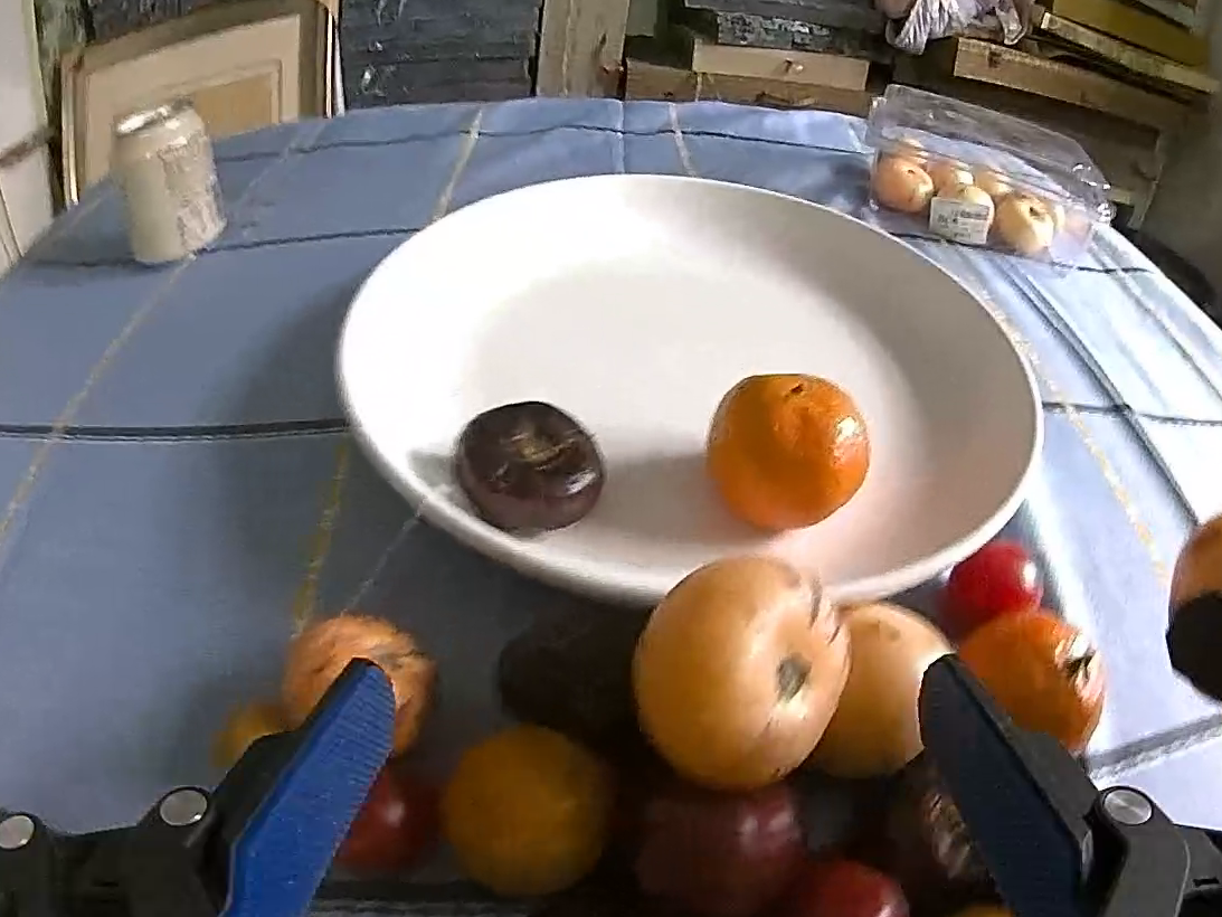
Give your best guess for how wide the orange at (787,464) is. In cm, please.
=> Roughly 4.7 centimetres
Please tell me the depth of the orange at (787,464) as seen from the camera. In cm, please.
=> Roughly 18.5 centimetres
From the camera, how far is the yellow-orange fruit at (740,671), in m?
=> Roughly 0.121 metres
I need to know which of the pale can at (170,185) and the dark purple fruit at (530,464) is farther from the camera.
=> The pale can
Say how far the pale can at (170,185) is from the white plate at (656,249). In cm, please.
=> Roughly 28.3 centimetres
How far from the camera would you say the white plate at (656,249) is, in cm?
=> Roughly 32.5 centimetres
